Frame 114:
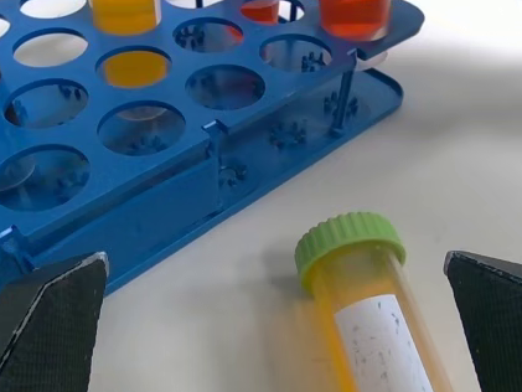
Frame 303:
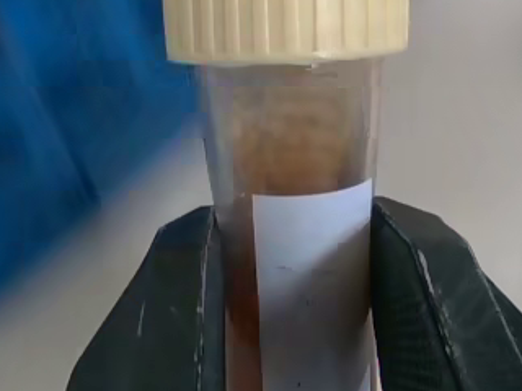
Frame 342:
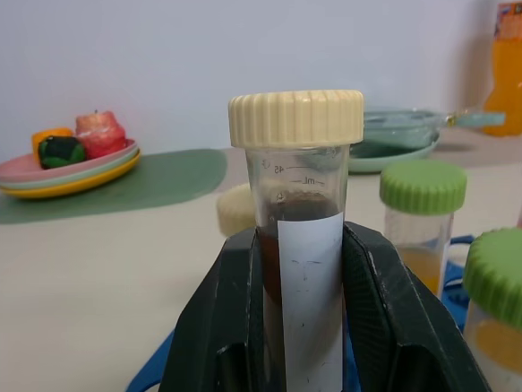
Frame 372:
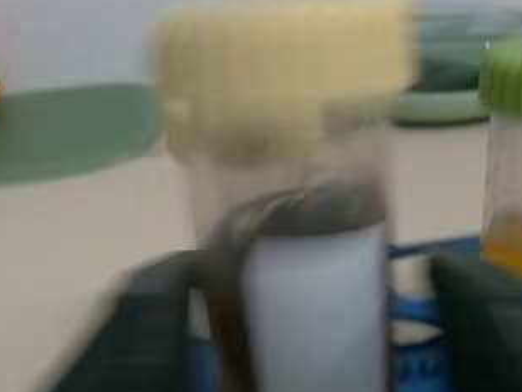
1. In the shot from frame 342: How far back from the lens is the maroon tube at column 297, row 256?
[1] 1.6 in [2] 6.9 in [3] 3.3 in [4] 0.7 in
3
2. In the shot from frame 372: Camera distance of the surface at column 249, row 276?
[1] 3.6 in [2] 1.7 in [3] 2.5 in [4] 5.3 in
1
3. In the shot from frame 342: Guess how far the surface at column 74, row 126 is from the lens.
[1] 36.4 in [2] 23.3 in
2
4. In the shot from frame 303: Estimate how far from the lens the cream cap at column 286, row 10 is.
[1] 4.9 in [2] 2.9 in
2
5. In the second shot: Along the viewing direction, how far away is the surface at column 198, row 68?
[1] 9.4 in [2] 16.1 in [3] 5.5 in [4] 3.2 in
4
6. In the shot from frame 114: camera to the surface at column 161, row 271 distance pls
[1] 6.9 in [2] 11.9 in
1
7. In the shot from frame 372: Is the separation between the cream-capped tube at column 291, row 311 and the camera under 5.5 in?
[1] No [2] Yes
2
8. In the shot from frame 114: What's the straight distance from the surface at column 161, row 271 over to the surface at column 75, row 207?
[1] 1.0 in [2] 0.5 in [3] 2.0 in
3
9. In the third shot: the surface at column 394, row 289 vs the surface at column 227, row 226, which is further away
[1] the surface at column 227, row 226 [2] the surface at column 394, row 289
1
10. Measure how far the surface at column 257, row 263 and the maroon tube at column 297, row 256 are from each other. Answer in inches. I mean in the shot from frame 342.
0.4 in
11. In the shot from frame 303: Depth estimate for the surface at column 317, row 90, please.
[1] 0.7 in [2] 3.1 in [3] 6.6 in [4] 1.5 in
2
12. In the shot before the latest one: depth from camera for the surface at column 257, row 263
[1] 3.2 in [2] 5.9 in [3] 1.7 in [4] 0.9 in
1
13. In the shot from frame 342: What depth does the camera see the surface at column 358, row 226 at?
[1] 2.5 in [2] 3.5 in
2
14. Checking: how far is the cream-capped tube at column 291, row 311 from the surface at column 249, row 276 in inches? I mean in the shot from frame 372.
0.3 in
